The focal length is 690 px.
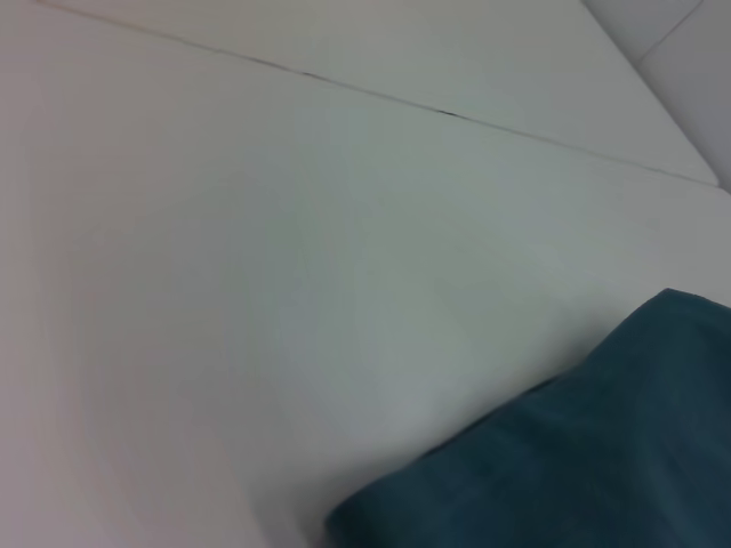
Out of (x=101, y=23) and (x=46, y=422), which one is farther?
(x=101, y=23)

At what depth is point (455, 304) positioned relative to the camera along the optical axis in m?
0.323

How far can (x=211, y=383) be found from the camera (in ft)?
0.717

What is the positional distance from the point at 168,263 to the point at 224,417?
0.192ft

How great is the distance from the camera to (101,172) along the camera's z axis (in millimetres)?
244

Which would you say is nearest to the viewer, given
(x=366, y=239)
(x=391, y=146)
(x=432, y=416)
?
(x=432, y=416)

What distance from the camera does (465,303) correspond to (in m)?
0.329

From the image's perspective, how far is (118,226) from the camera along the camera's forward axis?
0.234 metres

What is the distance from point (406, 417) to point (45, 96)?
0.573 feet

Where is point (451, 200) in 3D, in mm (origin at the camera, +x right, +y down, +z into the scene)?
(52, -43, 382)

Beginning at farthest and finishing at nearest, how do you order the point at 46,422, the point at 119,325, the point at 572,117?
1. the point at 572,117
2. the point at 119,325
3. the point at 46,422

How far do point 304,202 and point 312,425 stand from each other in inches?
4.30

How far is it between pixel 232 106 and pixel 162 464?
0.177 meters

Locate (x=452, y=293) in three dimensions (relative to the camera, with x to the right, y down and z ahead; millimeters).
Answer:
(45, 7, 327)

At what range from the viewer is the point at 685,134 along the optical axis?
0.805 m

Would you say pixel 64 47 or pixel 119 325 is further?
pixel 64 47

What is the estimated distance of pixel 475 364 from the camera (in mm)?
304

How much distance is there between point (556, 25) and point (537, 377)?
1.789ft

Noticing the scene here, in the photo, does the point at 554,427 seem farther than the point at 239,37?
No

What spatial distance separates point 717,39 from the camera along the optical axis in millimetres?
778

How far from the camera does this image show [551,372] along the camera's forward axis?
33.6cm

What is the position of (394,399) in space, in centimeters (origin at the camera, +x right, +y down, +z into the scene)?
(1.4, 4.5, 26.1)

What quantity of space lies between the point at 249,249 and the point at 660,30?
74.7cm
